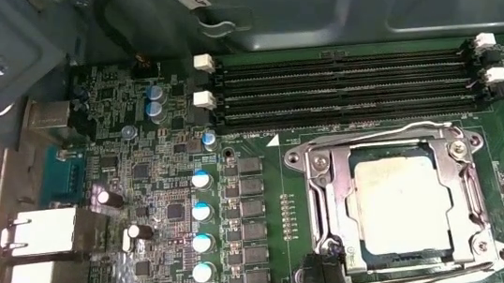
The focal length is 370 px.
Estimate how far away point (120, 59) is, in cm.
20.1
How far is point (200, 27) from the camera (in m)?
0.187
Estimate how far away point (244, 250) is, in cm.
16.7
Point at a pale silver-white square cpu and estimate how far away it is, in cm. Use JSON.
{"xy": [404, 203], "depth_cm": 17.4}
